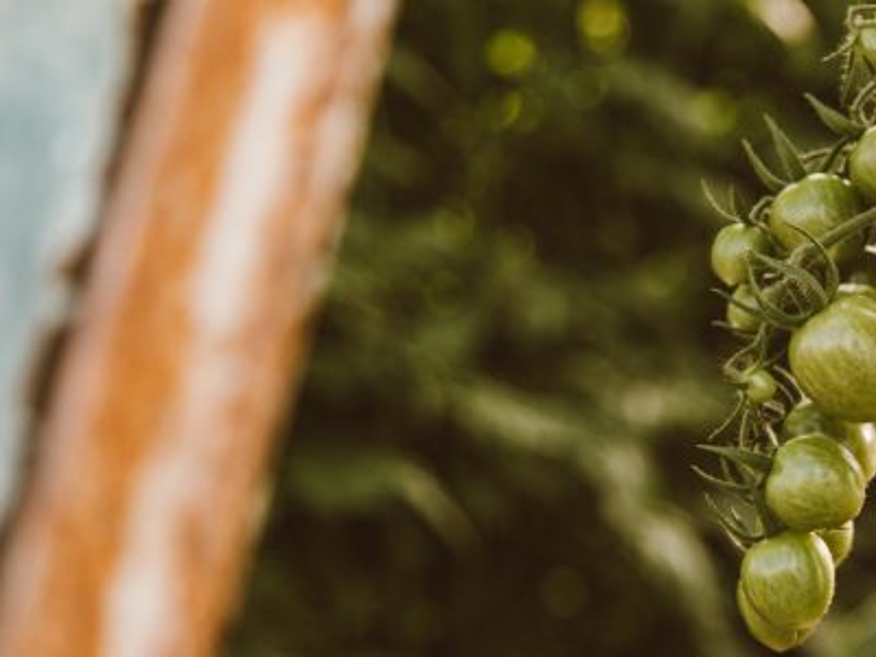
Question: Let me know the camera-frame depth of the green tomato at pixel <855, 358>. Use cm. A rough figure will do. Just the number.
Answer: 72

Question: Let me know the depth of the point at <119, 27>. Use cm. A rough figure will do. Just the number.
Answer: 61

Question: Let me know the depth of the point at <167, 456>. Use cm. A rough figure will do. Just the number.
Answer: 61

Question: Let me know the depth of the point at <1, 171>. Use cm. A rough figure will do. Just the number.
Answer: 61

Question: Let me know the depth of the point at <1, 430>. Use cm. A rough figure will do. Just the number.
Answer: 59

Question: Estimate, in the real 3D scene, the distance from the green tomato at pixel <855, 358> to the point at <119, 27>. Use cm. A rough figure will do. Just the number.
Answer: 21

